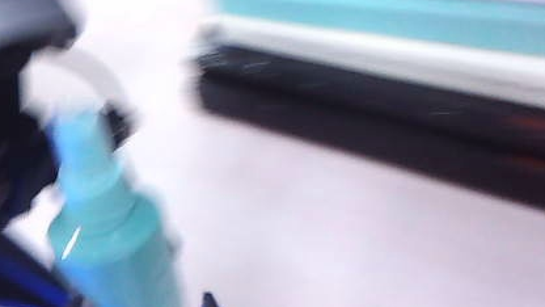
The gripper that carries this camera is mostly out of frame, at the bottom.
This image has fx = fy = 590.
Question: How far away does the sprayer sit from the point where this was shot?
a: 0.225 m b: 0.491 m
Answer: a

Question: What lateral offset separates the sprayer from the gripper's fingertips?
a: left by 0.024 m b: right by 0.024 m
Answer: a

